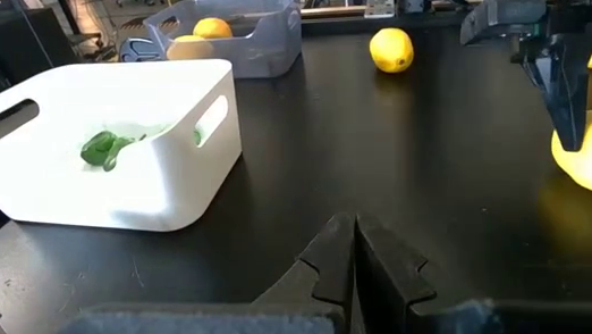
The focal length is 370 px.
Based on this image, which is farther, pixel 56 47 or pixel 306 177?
pixel 56 47

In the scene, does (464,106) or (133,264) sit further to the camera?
(464,106)

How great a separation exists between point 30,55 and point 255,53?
3209 millimetres

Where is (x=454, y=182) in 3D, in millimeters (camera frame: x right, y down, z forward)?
(122, 12, 275)

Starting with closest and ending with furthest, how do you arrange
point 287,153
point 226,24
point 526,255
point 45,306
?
1. point 526,255
2. point 45,306
3. point 287,153
4. point 226,24

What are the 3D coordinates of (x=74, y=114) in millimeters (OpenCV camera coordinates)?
(-220, -53, 381)

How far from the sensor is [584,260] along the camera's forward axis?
20.3cm

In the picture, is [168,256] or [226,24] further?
[226,24]

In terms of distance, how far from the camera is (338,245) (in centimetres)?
8.0

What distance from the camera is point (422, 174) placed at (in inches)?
11.34

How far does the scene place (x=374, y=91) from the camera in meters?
0.42

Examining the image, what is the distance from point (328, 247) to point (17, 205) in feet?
1.01

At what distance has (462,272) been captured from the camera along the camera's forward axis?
0.21 metres

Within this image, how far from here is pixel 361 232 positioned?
3.47 inches

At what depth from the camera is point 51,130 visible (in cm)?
36.5

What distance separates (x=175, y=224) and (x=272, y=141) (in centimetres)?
12.8

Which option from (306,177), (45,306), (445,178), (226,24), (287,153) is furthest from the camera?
(226,24)

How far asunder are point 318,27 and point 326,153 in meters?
0.38

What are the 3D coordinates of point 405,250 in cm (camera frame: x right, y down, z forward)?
(2.4, 1.8, 7.7)

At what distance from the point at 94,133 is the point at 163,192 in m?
0.19

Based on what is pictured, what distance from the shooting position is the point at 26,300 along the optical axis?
24.4 cm

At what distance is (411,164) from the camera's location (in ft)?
0.99

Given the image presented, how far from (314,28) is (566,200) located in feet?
1.62
